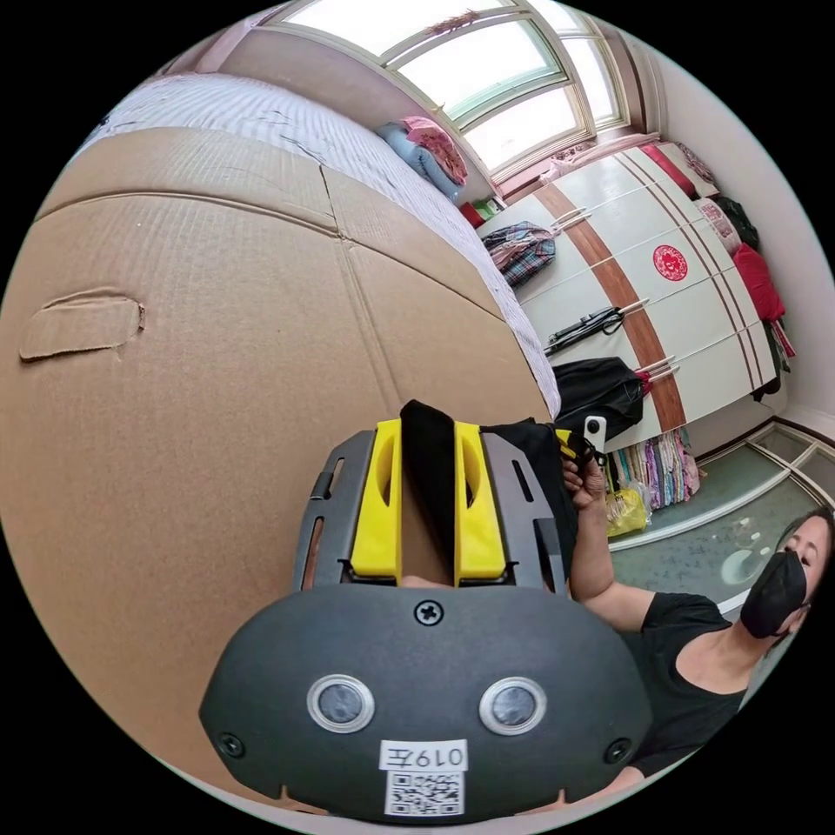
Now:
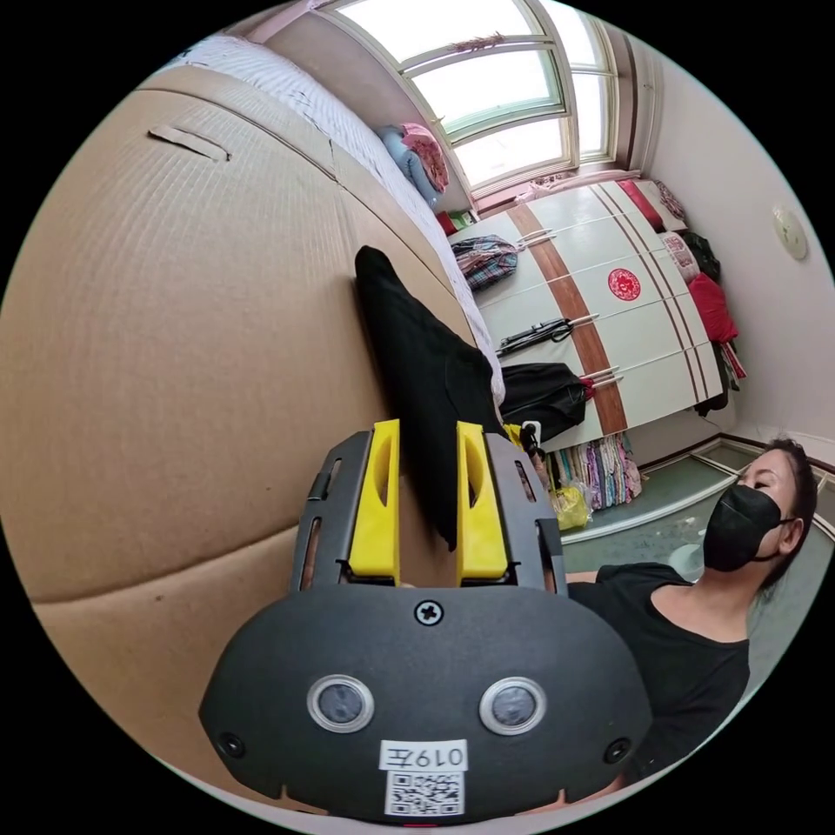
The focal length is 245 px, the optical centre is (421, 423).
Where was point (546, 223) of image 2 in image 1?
[578, 202]
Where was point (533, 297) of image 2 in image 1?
[578, 285]
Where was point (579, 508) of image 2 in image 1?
[638, 511]
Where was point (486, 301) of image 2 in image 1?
[529, 294]
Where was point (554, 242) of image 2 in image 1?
[590, 222]
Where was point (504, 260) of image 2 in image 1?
[541, 248]
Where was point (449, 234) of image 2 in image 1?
[477, 227]
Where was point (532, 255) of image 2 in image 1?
[570, 239]
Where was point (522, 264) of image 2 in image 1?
[561, 251]
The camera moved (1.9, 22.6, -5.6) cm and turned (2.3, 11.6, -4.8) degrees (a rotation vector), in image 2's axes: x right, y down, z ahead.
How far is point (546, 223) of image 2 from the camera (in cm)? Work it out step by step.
Match in image 1: (578, 202)
Lens distortion: too large to triangulate
Estimated depth ≈ 227.7 cm
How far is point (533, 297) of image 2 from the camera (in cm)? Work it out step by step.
Match in image 1: (578, 285)
Lens distortion: too large to triangulate
Estimated depth ≈ 246.4 cm
